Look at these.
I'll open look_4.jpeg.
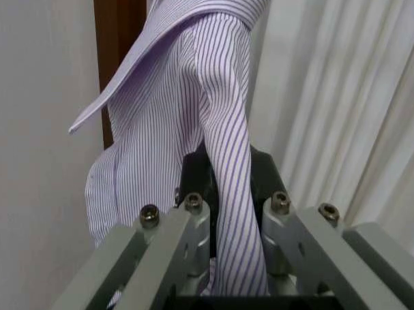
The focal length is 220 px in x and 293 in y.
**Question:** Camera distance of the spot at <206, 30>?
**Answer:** 4.6in

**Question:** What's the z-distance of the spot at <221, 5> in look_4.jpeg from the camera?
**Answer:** 4.6in

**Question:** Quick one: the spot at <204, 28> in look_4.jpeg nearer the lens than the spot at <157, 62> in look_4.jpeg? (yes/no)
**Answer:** Yes

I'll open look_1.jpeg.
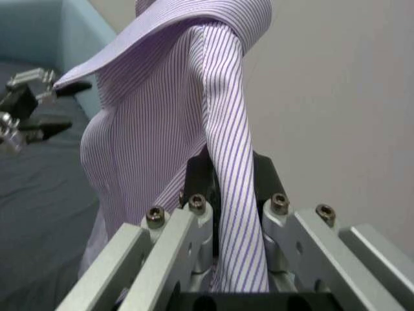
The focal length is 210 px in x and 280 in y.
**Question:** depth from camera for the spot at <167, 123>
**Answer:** 6.6in

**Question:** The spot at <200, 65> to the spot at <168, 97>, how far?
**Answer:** 1.7in

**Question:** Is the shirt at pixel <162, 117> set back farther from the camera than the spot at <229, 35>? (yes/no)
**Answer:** Yes

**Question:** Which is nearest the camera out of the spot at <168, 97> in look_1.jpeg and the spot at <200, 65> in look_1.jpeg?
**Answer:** The spot at <200, 65> in look_1.jpeg

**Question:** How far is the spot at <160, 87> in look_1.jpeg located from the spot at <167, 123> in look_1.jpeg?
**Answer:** 0.8in

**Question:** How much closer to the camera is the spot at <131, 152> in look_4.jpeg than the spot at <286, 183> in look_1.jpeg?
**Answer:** 17.2in

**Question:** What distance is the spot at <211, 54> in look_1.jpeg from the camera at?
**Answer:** 4.8in

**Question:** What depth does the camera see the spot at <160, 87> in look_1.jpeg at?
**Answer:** 6.4in

